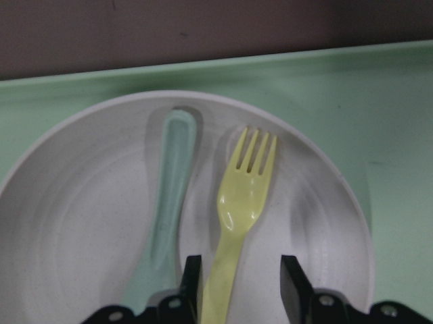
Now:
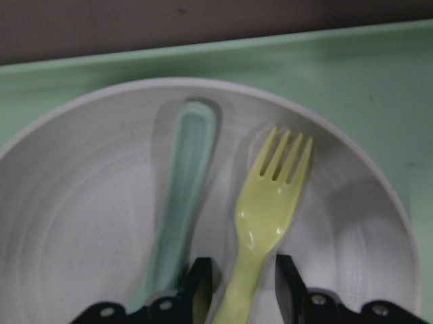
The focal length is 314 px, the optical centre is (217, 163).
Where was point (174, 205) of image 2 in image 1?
[166, 195]
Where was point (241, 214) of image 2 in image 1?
[222, 201]
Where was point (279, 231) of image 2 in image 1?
[254, 216]
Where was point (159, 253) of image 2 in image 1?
[155, 236]
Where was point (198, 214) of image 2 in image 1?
[187, 203]
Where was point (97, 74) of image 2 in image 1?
[101, 89]
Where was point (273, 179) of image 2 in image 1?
[247, 171]
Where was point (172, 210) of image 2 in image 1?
[164, 199]
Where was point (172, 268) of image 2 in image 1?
[166, 249]
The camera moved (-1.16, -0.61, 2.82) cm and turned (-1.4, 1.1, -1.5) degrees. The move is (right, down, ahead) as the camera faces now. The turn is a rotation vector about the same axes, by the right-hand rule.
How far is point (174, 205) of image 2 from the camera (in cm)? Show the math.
Match in image 1: (166, 195)
Lens distortion: small
Without the rotation = (166, 195) rotated by (1.4, -1.1, 1.5) degrees = (159, 186)
Disparity in y = 186 - 205 = -19 px
Pixels from centre = 186 - 163 = 23 px
Depth = (focal length * move down - pixels from centre * move ahead) / disparity = (314 * (-0.61) - 23 * 2.82) / (-19) = (-191.54 - 64.86) / (-19) = -256.4 / (-19) = 13.5 cm
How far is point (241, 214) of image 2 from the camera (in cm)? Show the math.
Match in image 1: (222, 201)
Lens distortion: small
Without the rotation = (222, 201) rotated by (1.4, -1.1, 1.5) degrees = (215, 193)
Disparity in x = 215 - 241 = -26 px
Pixels from centre = 215 - 217 = -2 px
Depth = (focal length * move right - pixels from centre * move ahead) / disparity = (314 * (-1.16) - (-2) * 2.82) / (-26) = (-364.24 - (-5.64)) / (-26) = -358.6 / (-26) = 13.8 cm
